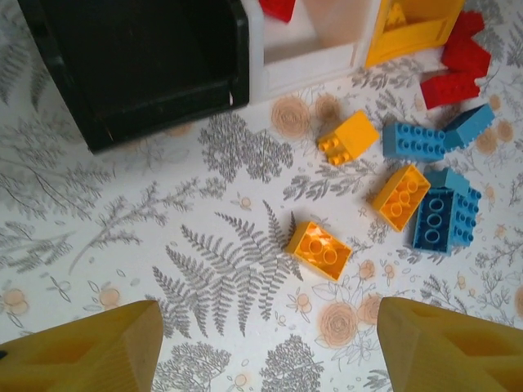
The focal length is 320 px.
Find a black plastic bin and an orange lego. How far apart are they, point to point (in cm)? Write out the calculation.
Black plastic bin: at (139, 67), depth ~ 25.1 cm
Orange lego: at (311, 244), depth ~ 27.1 cm
Offset in the image plane ~ 20.0 cm
Depth offset = 27.1 - 25.1 = 2.0 cm
Distance = sqrt(offset in the image plane**2 + depth offset**2) = sqrt(20.0**2 + 2.0**2) = 20.1 cm
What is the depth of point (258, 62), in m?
0.229
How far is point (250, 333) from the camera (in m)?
0.261
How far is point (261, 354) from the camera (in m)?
0.262
